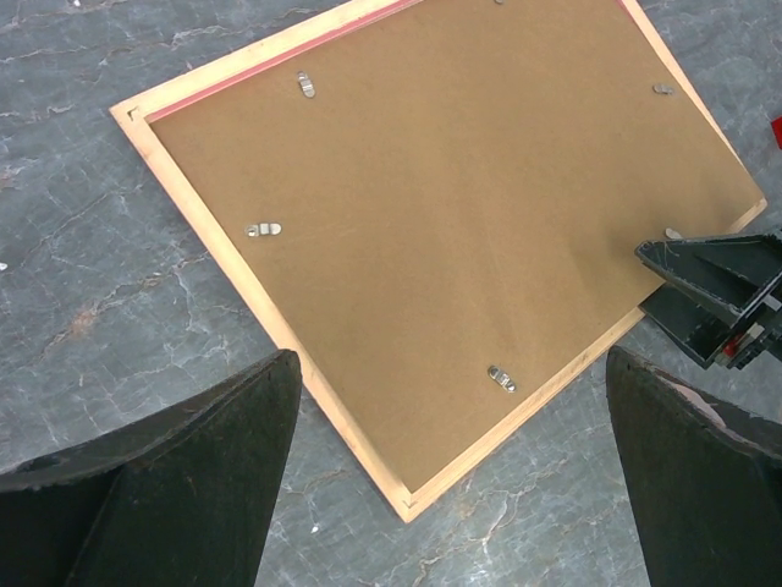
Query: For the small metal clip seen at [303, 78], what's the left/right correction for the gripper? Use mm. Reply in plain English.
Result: Compared with the fingertips, the small metal clip seen at [303, 78] sits off to the side by 109 millimetres left.
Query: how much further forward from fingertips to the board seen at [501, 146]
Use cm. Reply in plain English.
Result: The approach depth from the fingertips to the board seen at [501, 146] is about 28.9 centimetres.
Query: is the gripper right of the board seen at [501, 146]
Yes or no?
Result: no
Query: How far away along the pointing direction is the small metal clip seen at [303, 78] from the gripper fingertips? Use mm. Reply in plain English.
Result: The along-axis distance from the fingertips to the small metal clip seen at [303, 78] works out to 287 millimetres.
